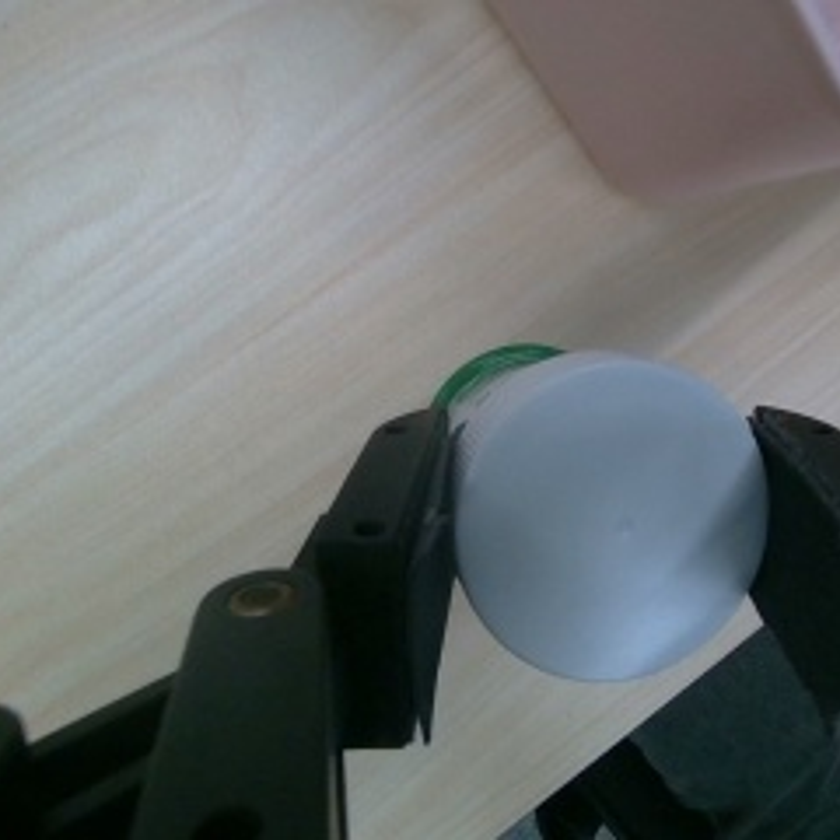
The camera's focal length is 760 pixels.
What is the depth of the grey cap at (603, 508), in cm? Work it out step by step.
Physical size ≈ 3.8 cm
Edges: (458, 527), (763, 488)
Size in the image = sqrt((763 - 458)^2 + (527 - 488)^2) = 307 px
Depth = focal length * physical size / size in the image = 760 * 3.8 / 307 = 9.4 cm
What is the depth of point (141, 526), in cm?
22.4
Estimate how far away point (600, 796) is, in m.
0.443
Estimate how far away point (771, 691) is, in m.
0.374
